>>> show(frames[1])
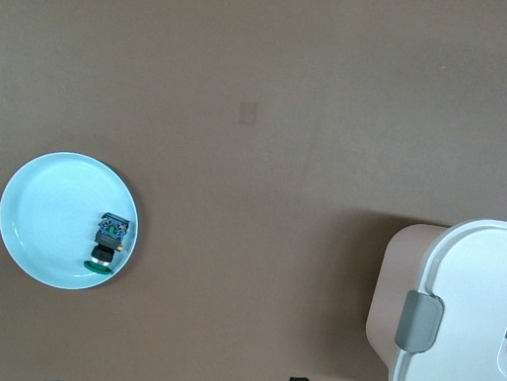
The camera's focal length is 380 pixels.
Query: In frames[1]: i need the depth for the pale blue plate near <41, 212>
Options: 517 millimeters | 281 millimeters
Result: 517 millimeters
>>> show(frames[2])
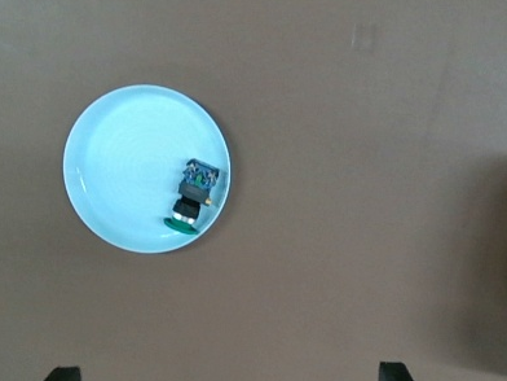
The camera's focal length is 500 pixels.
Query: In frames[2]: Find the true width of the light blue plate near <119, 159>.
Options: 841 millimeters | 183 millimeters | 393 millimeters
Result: 183 millimeters
